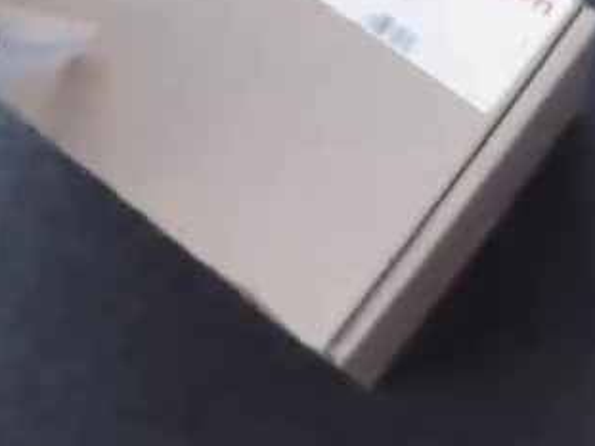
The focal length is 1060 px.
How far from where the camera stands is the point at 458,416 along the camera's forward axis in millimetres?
361

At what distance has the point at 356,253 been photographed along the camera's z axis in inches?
11.42

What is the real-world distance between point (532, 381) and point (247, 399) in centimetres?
10.2

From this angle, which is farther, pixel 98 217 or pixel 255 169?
pixel 98 217

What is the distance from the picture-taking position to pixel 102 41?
1.055 ft

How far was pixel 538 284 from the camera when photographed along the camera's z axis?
0.367 meters

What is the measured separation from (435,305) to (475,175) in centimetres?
9.1

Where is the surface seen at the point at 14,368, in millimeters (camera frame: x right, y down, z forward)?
(-109, 56, 393)

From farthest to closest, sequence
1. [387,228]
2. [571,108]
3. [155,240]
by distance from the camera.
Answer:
[155,240] > [571,108] > [387,228]

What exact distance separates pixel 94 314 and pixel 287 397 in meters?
0.080

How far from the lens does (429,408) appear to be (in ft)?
1.193

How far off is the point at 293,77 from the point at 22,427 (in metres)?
0.179

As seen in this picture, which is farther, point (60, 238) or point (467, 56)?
point (60, 238)

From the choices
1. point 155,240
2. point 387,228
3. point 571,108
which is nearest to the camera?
point 387,228

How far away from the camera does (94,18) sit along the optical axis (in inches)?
12.75

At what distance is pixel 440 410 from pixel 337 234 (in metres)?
0.102

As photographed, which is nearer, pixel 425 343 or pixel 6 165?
pixel 425 343

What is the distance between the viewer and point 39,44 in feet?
1.012

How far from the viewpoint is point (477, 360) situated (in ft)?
1.196

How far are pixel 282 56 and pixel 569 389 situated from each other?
155 mm

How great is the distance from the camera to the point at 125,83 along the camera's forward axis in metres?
0.317

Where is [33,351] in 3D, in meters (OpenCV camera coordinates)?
(-0.101, 0.049, 0.393)

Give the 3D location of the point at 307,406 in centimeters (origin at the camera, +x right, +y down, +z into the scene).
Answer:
(0.3, 6.5, 37.1)
